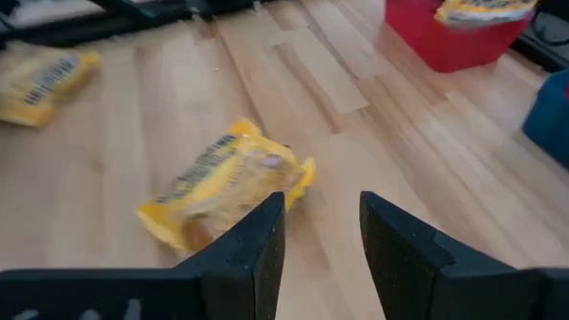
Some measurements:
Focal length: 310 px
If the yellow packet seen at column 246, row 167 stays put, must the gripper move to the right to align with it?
no

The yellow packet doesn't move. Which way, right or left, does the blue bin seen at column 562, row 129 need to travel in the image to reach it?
left

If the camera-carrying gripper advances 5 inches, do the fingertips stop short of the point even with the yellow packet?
yes

